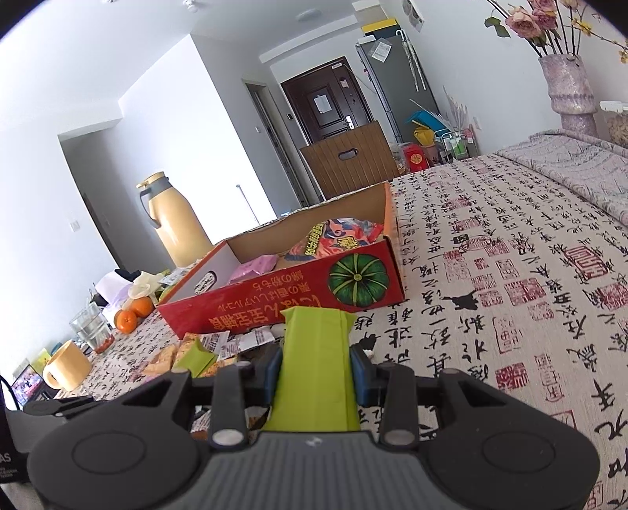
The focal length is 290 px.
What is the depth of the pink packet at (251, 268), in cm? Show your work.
Real size ≈ 9.0 cm
Opposite edges: (231, 276), (277, 259)
Size in pixels = √((277 − 231)² + (276 − 259)²) = 49 px
Distance from the camera = focal length × real size / size in pixels = 290 × 9.0 / 49 = 53.3 cm
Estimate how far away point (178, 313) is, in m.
0.363
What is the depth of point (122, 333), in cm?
59.1
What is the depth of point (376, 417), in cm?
16.5
